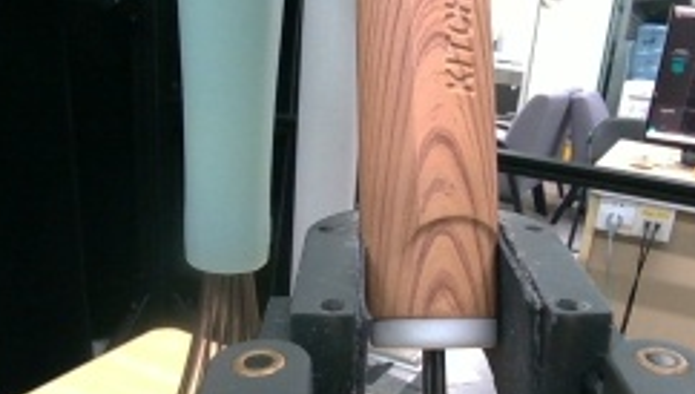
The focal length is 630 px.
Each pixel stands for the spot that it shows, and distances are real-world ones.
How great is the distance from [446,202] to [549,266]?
19 millimetres

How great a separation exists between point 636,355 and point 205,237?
0.369ft

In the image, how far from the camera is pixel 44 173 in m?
1.34

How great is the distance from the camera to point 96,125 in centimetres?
143.1

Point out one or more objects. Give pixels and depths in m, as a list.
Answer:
- teal handle (228, 76): 0.147 m
- wooden handle (426, 119): 0.100 m

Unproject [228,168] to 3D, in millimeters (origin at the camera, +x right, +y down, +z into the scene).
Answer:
(-28, -7, 153)

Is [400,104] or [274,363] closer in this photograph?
[274,363]

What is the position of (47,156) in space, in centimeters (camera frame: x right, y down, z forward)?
(-61.7, -8.0, 134.1)

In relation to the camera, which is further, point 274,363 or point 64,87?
point 64,87

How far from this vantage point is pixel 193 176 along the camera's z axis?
15.6 cm

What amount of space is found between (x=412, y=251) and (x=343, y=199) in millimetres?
103

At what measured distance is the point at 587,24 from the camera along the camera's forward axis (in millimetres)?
4533

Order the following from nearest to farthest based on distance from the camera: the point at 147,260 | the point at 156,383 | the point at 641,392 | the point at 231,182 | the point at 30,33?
the point at 641,392 < the point at 231,182 < the point at 156,383 < the point at 30,33 < the point at 147,260

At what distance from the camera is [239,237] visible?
15.9 cm

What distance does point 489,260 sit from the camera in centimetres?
9.6

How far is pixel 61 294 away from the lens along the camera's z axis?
4.704 feet

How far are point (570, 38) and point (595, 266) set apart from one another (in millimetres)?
3527

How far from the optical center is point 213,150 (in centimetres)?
15.2
